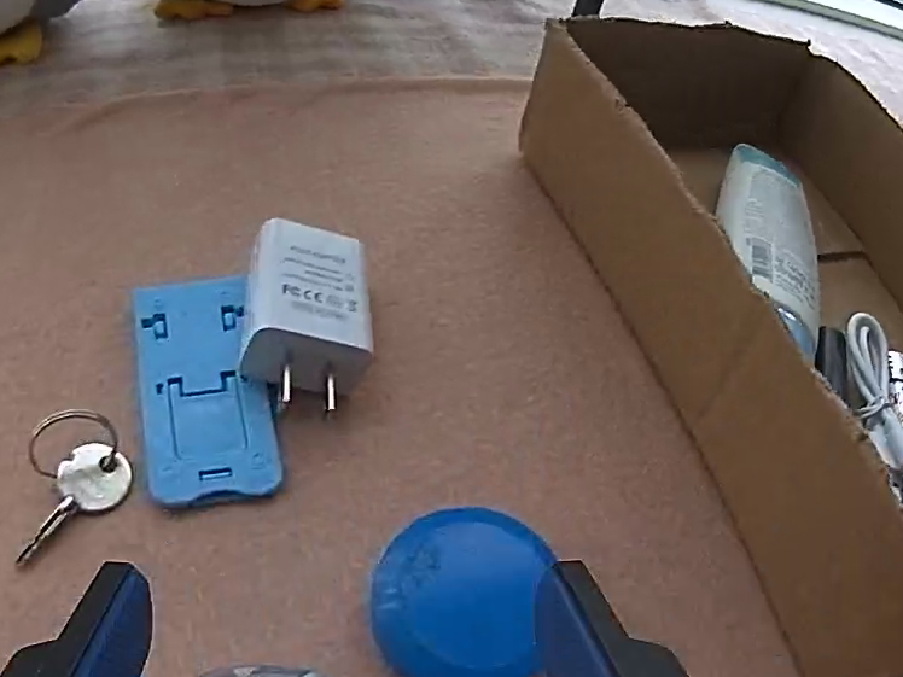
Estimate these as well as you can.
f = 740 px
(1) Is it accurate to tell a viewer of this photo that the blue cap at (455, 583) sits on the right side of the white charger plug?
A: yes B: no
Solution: A
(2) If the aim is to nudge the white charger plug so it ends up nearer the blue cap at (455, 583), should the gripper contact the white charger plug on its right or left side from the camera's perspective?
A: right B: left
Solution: B
